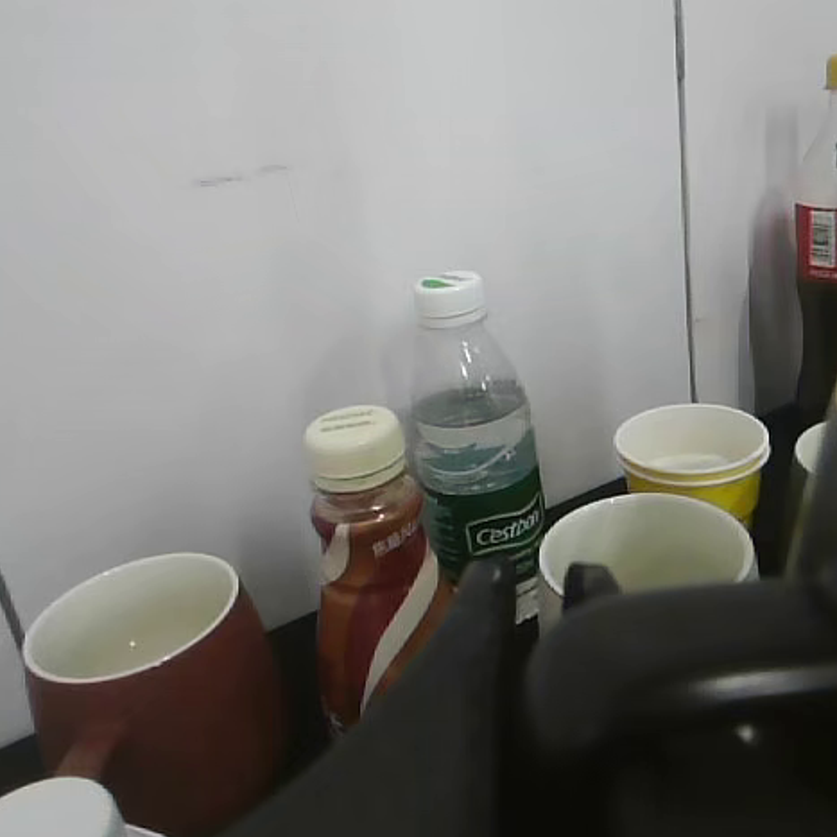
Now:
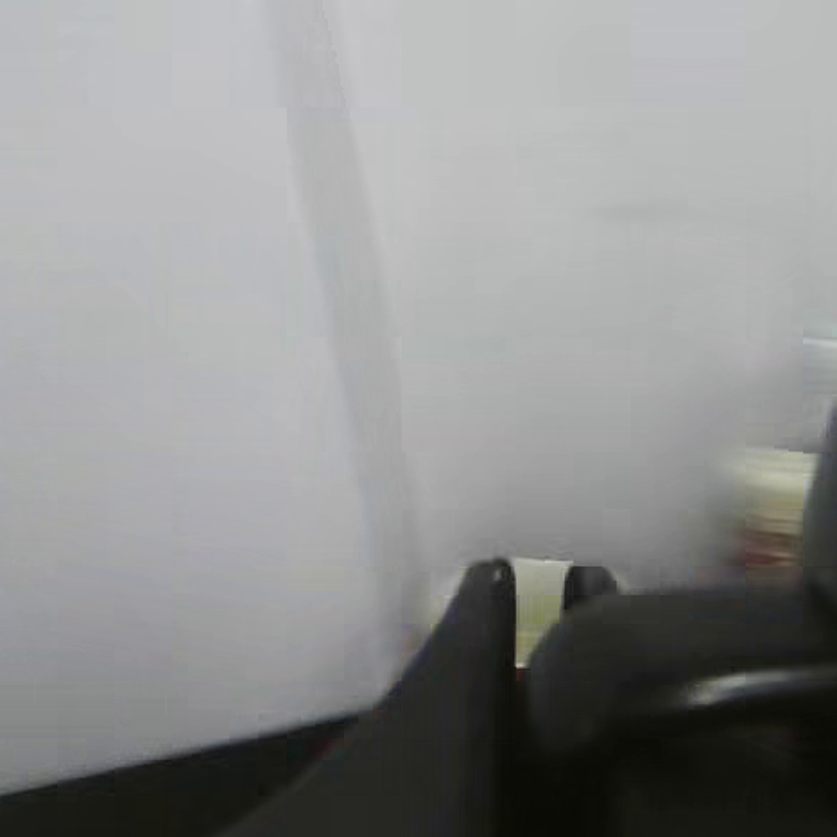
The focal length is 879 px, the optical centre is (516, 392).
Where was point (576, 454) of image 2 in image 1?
[161, 431]
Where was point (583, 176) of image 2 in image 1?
[97, 130]
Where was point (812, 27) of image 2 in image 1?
out of view
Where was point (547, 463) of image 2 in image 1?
[128, 446]
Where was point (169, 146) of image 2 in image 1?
out of view
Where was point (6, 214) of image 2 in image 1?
out of view
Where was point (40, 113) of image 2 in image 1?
out of view
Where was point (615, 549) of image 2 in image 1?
[230, 521]
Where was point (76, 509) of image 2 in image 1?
out of view
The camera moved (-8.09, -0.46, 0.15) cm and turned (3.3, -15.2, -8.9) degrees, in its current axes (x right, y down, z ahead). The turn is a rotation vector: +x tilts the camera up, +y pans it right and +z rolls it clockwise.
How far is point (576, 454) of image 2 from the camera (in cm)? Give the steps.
In image 1: (161, 431)
Lens distortion: small
Without the rotation = (161, 431) rotated by (-3.3, 15.2, 8.9) degrees = (405, 443)
Shift in x = 405 - 576 = -171 px
Pixels from centre = 405 - 516 = -111 px
Depth = (focal length * move right - pixels from centre * move ahead) / shift = (879 * (-8.09) - (-111) * 0.15) / (-171) = (-7111.11 - (-16.65)) / (-171) = -7094.46 / (-171) = 41.5 cm
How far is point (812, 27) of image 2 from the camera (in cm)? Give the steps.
In image 1: out of view, so can't triangulate
Depth by eye ~ 40.0 cm
